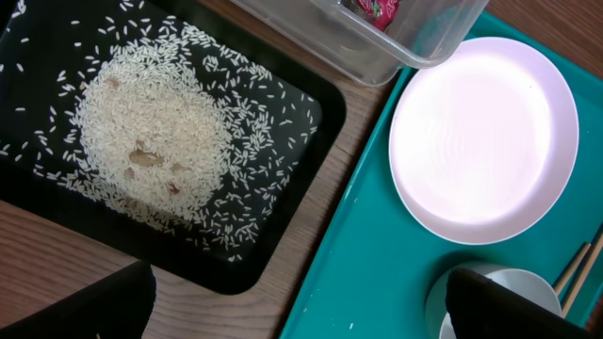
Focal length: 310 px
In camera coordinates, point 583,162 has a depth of 31.5 centimetres.
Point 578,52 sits 30.2 centimetres from the camera.
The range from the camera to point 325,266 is 29.1 centimetres.
